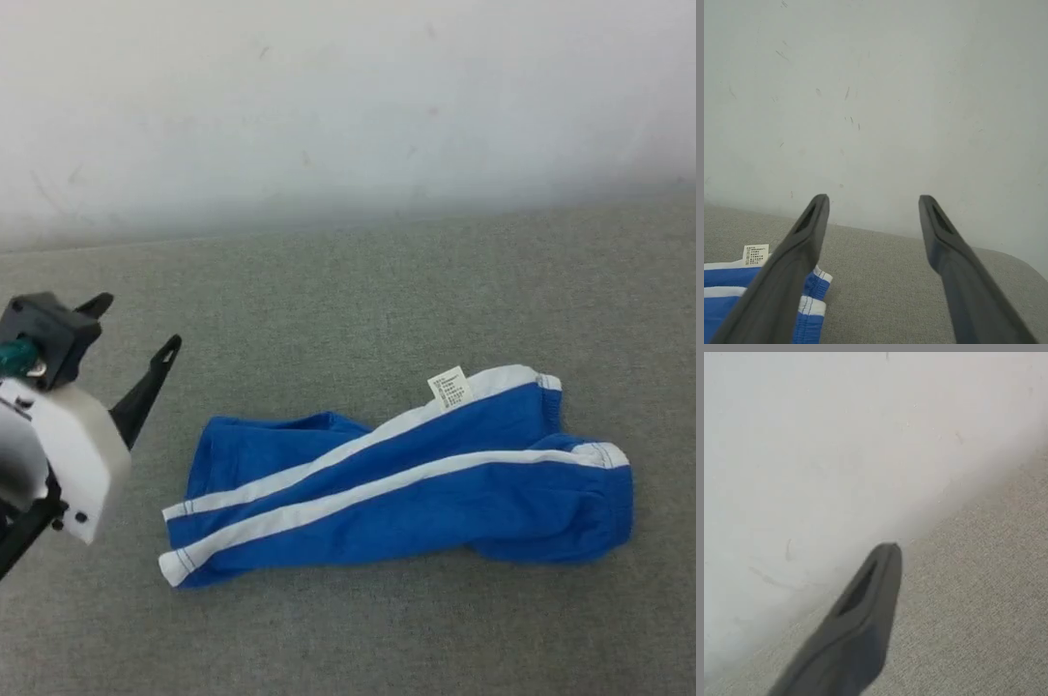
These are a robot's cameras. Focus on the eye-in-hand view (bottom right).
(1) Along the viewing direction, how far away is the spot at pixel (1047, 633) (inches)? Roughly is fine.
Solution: About 11 in from the camera.
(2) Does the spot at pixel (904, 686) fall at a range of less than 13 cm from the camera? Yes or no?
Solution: no
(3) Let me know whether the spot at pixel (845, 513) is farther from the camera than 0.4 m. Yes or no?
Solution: yes
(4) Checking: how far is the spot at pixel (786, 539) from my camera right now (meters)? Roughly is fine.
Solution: Around 0.50 m.
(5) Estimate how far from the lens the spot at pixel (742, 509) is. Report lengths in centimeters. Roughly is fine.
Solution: I'd estimate 46 cm.
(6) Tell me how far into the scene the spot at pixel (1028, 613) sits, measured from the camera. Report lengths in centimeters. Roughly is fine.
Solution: The spot at pixel (1028, 613) sits about 29 cm away.
